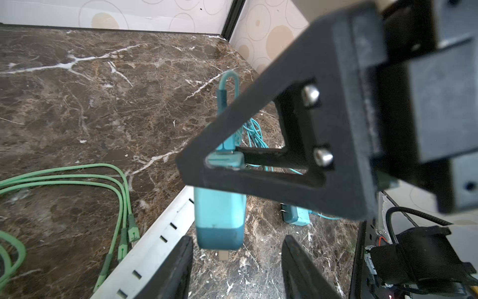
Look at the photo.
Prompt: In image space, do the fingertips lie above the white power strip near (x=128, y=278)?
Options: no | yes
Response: yes

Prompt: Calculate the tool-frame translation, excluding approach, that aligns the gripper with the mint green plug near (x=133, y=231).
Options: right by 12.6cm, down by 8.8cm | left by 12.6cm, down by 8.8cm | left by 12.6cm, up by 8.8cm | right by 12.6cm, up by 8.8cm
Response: left by 12.6cm, down by 8.8cm

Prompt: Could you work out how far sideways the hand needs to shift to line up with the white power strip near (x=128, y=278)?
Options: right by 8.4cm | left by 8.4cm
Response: left by 8.4cm

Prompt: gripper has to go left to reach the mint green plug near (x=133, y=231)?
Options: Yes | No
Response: Yes

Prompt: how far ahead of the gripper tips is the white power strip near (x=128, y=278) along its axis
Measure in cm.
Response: 1.1cm

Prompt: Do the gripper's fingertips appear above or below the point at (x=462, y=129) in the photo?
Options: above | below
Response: below

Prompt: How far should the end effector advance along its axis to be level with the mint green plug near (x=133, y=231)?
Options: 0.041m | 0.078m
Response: 0.078m

